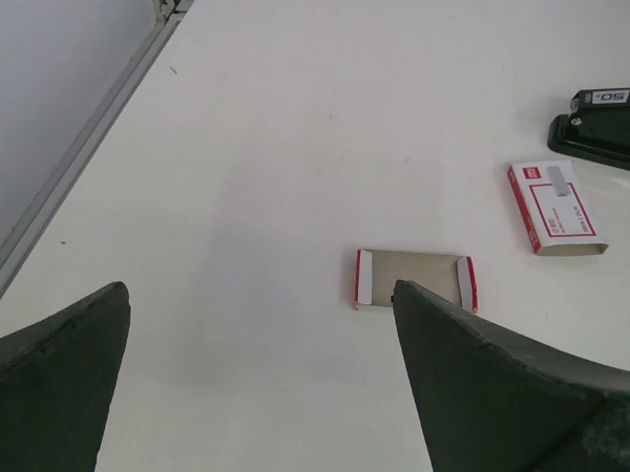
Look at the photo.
Distance of the spot at pixel <552, 266> relative to the spot at pixel <628, 126> in meters? Answer in a sentence. The distance from the spot at pixel <628, 126> to the spot at pixel <552, 266> is 0.114m.
Give the depth of the small pink-and-white box at <558, 208> relative to the camera. (Unit: meters) Answer in a sentence. The distance between the camera and the small pink-and-white box at <558, 208> comes out to 0.301m.
For this image, determine the depth of the spot at pixel <612, 255>. (Unit: meters) Answer in a sentence. The distance between the camera and the spot at pixel <612, 255> comes out to 0.295m.
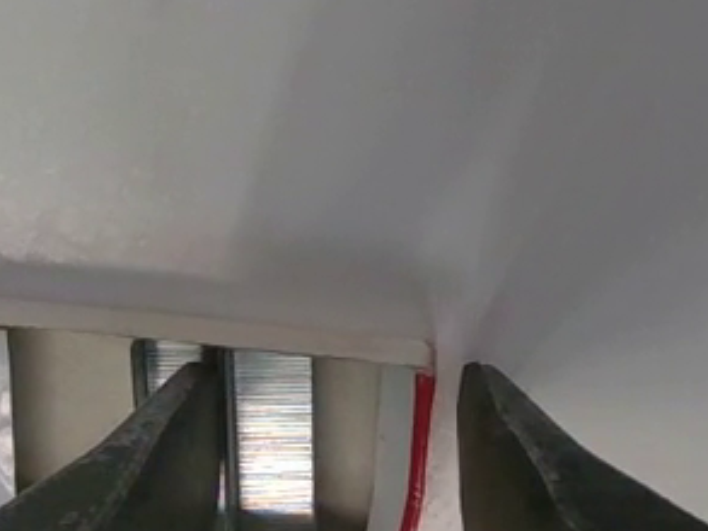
Distance of the spot at pixel <64, 305> relative to the staples at <276, 435> in meters? Answer in a sentence. The distance from the staples at <276, 435> to the spot at pixel <64, 305> is 0.036m.
Give the depth of the spot at pixel <496, 329> relative to the camera. (Unit: meters) Answer in a sentence. The distance between the camera and the spot at pixel <496, 329> comes out to 0.148m.
For this image, determine the depth of the spot at pixel <370, 483>. (Unit: meters) Answer in a sentence. The distance between the camera and the spot at pixel <370, 483> comes out to 0.155m.
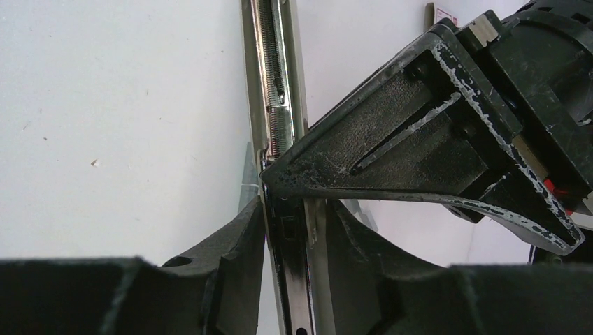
Distance of the spot at pixel <347, 24> relative to the spot at pixel <208, 33> in meters? Answer in a sentence. The distance from the spot at pixel <208, 33> to the spot at pixel <347, 24> is 0.149m.
Give the depth of the spot at pixel <347, 24> relative to the camera. (Unit: meters) Answer in a sentence. The distance between the camera and the spot at pixel <347, 24> comes out to 0.302m.
For this image, determine the depth of the spot at pixel <64, 82>. (Unit: meters) Answer in a sentence. The distance between the camera and the spot at pixel <64, 82> comes out to 0.172m.
